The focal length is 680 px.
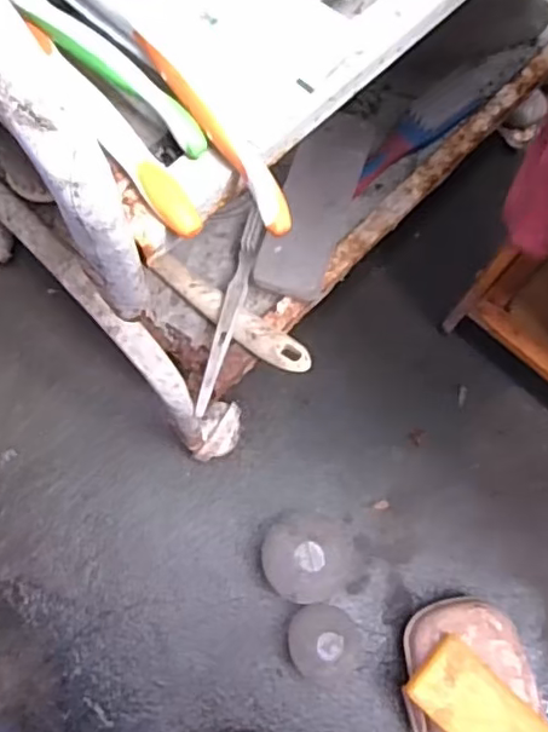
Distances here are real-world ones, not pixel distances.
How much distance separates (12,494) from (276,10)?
521mm

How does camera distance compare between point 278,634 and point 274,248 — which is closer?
point 274,248

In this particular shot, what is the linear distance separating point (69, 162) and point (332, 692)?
54.7 cm

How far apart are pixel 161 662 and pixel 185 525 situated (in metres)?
0.12

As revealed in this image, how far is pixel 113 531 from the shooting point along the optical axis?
634 millimetres

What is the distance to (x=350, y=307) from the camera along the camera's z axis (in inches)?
27.03

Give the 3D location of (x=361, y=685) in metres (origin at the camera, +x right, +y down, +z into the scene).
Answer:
(0.075, 0.274, 0.605)

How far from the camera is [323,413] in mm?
658

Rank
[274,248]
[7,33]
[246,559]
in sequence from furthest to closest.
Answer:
[246,559], [274,248], [7,33]

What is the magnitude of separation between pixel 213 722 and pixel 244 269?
14.99 inches

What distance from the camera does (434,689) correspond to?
1.711 ft

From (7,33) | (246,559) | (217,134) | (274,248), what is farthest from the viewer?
(246,559)

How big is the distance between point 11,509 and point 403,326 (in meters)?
0.41

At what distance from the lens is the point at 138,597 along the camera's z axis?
0.62 metres

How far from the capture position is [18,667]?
1.950 feet

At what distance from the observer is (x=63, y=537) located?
631 mm

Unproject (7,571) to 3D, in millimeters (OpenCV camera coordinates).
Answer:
(-238, 183, 618)

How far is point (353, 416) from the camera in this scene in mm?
660

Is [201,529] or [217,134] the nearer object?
[217,134]

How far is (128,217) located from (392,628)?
0.50 meters

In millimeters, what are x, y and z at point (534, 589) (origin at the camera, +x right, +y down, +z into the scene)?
(236, 202, 638)

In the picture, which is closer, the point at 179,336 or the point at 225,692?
the point at 179,336

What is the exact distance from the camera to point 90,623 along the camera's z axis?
1.995 ft
